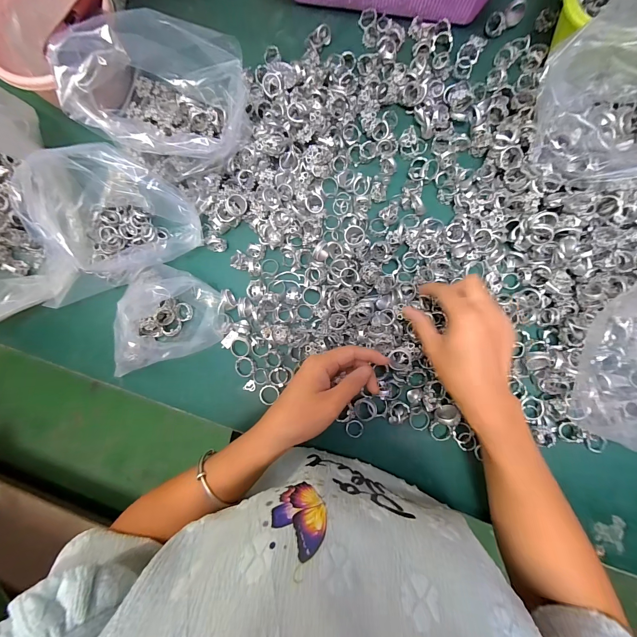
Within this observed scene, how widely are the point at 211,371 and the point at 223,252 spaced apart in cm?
14.9

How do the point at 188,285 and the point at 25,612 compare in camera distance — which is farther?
the point at 188,285

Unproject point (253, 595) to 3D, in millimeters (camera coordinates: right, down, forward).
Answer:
(-34, 146, 159)

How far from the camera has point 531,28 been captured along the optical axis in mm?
416

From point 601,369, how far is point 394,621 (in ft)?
1.113

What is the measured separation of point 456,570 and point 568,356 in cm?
27.3

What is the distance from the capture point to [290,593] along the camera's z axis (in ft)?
0.526

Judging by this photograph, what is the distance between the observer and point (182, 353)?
328mm

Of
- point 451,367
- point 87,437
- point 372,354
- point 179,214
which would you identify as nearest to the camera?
point 451,367

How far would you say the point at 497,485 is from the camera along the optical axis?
0.919 ft

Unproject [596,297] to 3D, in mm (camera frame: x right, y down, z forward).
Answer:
(291, -22, 332)

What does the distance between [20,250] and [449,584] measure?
0.558 meters

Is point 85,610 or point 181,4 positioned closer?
point 85,610

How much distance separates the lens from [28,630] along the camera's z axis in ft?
0.498

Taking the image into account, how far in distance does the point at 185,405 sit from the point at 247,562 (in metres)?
0.229

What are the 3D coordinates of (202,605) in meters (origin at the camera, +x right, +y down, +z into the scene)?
(-0.061, 0.151, 0.157)

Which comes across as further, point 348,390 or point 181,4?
point 181,4

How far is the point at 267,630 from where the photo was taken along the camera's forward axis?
148mm

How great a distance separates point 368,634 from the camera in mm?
155

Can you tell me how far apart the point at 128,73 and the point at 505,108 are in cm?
43.0

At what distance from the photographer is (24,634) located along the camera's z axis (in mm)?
150

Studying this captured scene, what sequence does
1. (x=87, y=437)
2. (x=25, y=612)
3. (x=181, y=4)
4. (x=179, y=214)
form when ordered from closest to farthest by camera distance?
(x=25, y=612) < (x=179, y=214) < (x=181, y=4) < (x=87, y=437)

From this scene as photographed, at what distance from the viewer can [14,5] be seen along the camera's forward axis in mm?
312
